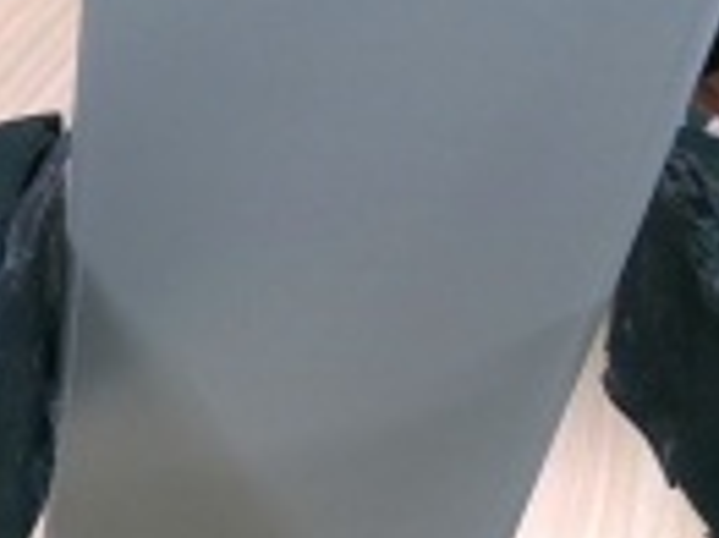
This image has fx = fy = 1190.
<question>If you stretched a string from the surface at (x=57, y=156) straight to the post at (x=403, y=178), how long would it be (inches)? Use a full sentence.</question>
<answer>Measured point to point, the surface at (x=57, y=156) and the post at (x=403, y=178) are 1.2 inches apart.</answer>
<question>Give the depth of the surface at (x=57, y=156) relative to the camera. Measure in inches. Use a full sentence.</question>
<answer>In camera coordinates, the surface at (x=57, y=156) has a depth of 3.8 inches.</answer>
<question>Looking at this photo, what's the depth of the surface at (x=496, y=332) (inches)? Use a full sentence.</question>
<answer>Along the camera's viewing axis, the surface at (x=496, y=332) is 3.5 inches out.</answer>
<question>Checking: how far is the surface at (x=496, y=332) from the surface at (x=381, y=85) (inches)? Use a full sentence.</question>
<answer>The segment joining the surface at (x=496, y=332) and the surface at (x=381, y=85) has a length of 0.9 inches.</answer>
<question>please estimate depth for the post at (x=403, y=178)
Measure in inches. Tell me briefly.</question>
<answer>The depth of the post at (x=403, y=178) is 3.2 inches.</answer>
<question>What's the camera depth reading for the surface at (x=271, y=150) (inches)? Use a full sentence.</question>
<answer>The camera is separated from the surface at (x=271, y=150) by 3.2 inches.</answer>
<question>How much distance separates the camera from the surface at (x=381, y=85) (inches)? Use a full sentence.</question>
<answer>The distance between the lens and the surface at (x=381, y=85) is 3.1 inches.</answer>
